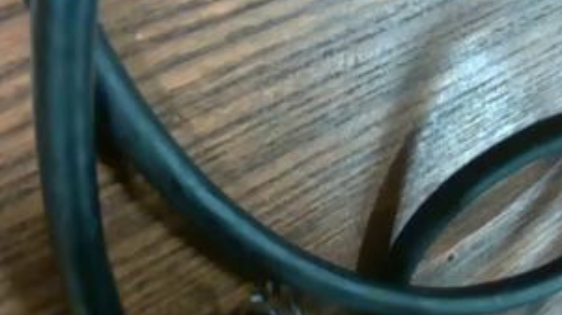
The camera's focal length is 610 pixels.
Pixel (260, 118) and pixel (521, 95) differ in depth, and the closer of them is pixel (260, 118).
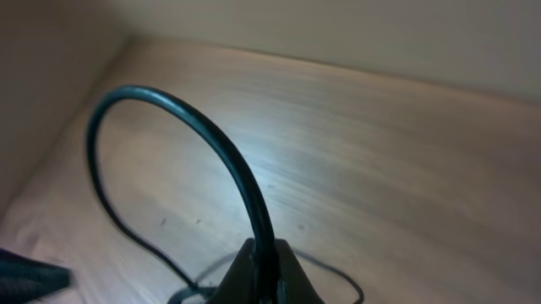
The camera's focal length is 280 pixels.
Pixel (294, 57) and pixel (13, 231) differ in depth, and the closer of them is pixel (294, 57).
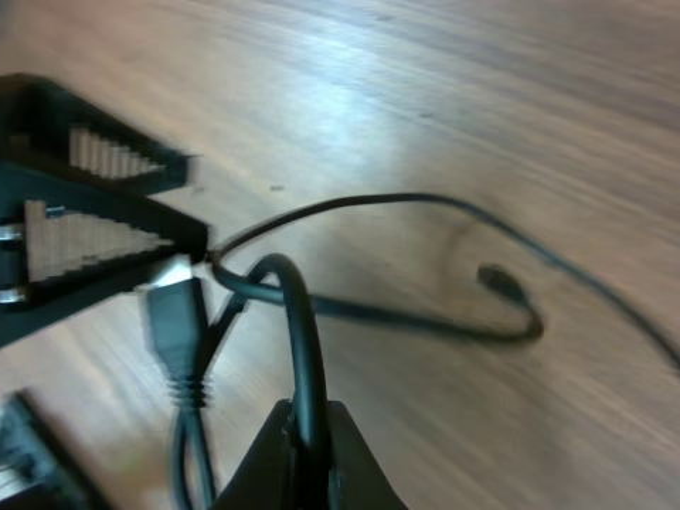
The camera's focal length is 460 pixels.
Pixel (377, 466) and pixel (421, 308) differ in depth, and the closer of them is pixel (377, 466).
